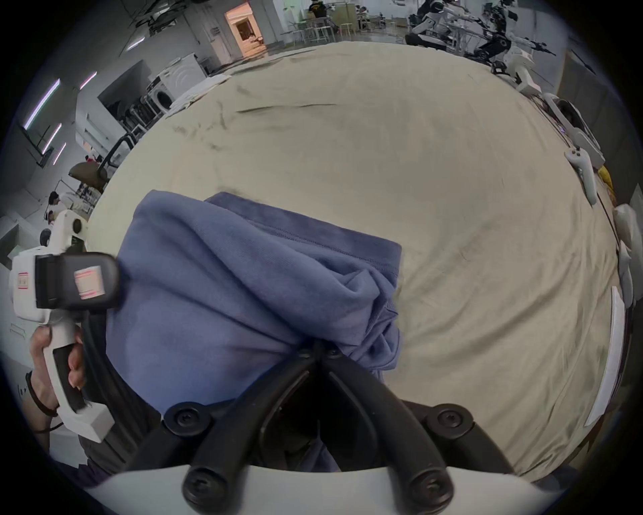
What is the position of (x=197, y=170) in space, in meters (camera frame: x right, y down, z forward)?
(-0.155, -0.108, 0.188)

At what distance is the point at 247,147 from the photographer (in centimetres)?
17.9

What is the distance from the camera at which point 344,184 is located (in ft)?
0.449

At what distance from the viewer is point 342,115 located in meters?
0.170

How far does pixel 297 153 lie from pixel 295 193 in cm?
4.8

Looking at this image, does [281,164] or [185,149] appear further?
[185,149]

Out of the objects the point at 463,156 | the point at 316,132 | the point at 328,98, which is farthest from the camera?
the point at 328,98

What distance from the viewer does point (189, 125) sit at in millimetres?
278

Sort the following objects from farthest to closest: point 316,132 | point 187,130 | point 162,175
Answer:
point 187,130 → point 162,175 → point 316,132

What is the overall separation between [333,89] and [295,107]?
0.224ft

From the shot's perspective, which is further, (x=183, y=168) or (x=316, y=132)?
(x=183, y=168)

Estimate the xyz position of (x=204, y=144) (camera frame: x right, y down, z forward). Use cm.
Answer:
(-17.1, -16.6, 21.2)

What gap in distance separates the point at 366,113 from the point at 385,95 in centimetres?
6.4

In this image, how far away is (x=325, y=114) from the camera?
0.578ft

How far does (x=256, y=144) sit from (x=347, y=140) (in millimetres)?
101

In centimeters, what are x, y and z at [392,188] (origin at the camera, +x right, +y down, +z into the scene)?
(5.2, -5.1, 13.0)

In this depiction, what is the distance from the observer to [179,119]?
34.8 cm

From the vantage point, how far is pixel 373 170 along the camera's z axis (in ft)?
0.447

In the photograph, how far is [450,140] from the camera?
0.135 metres

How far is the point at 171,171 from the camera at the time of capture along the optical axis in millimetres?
213

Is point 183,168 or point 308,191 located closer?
point 308,191

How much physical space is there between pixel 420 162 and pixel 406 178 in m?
0.024

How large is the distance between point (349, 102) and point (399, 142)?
0.100 m
